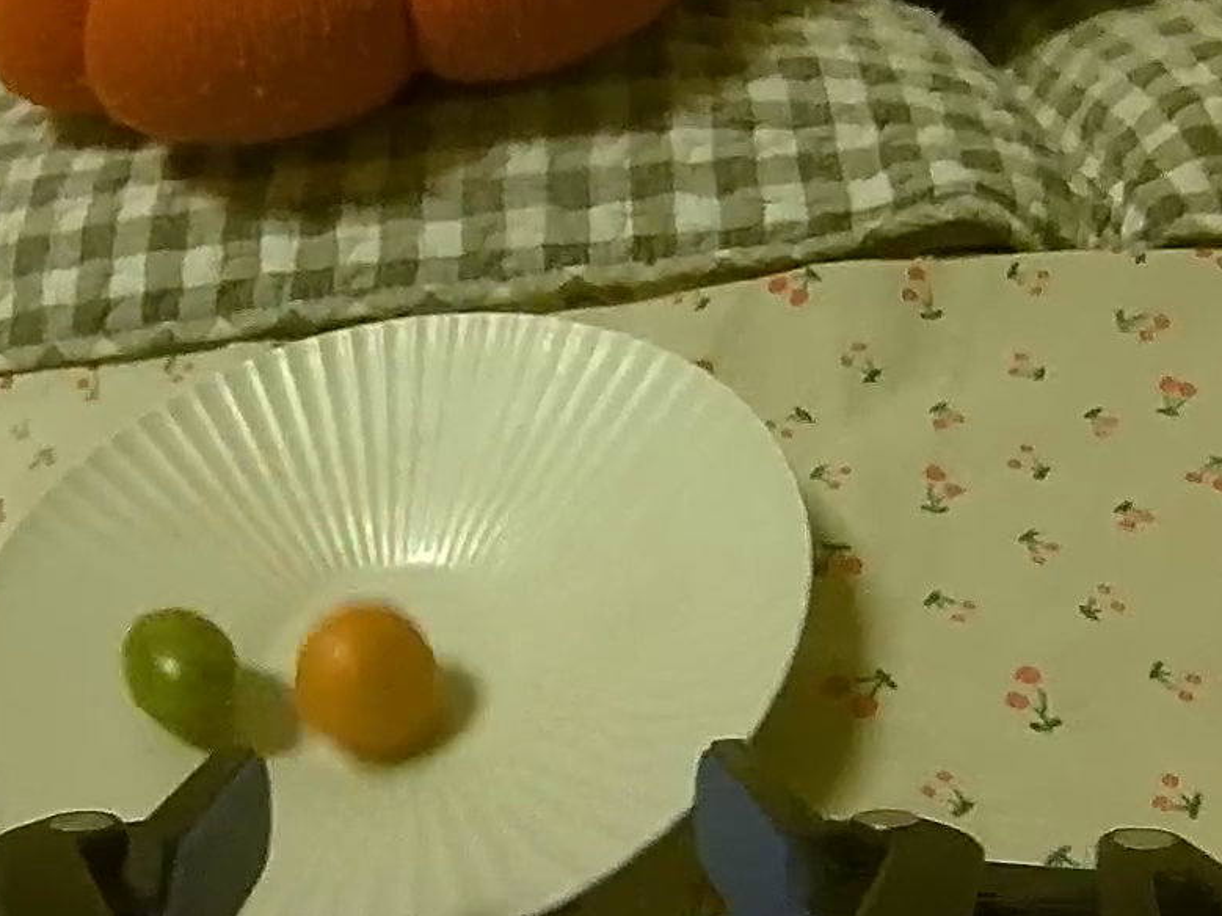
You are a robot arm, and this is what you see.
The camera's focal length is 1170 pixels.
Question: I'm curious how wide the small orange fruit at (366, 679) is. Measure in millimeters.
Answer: ~34mm

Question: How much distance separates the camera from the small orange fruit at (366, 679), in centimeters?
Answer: ~26cm

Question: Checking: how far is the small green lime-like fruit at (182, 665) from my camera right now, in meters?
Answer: ~0.26m

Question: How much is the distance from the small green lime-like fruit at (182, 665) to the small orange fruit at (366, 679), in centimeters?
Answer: ~4cm

